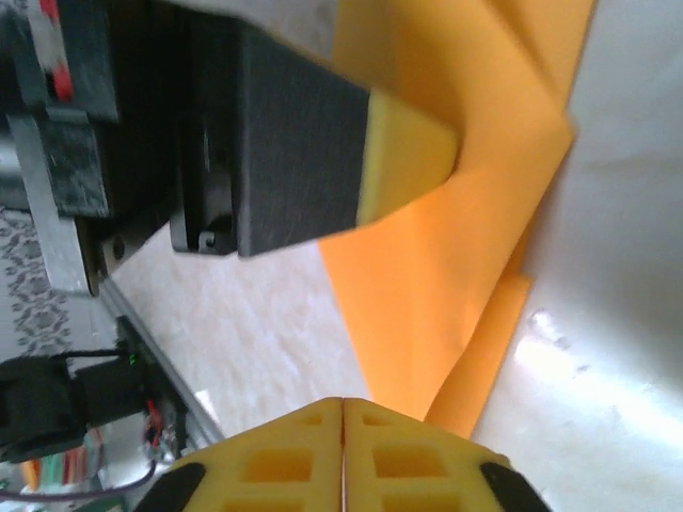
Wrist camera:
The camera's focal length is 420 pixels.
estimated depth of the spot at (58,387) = 38.0 centimetres.
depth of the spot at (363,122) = 10.2 centimetres.
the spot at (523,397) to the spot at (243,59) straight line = 12.0 centimetres.
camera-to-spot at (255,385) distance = 26.4 centimetres.
